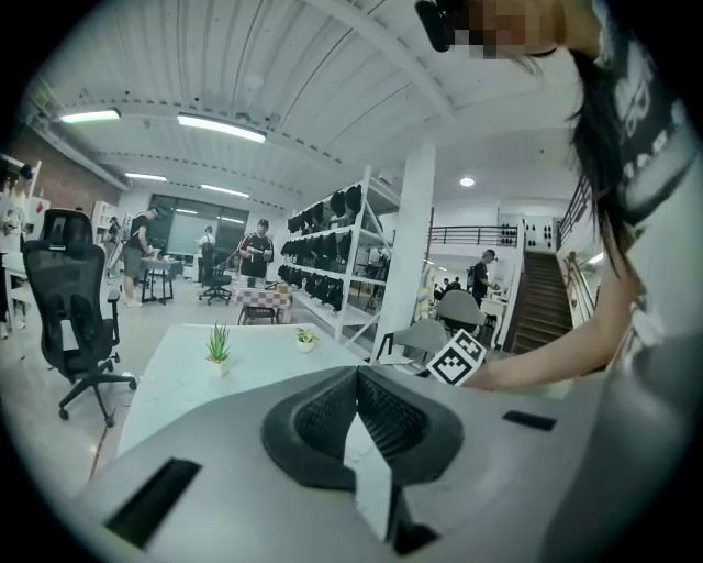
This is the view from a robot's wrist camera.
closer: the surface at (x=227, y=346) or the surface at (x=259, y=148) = The surface at (x=227, y=346)
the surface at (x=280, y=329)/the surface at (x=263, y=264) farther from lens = The surface at (x=263, y=264)
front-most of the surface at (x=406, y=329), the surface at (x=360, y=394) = The surface at (x=360, y=394)
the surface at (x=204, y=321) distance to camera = 6.5 feet
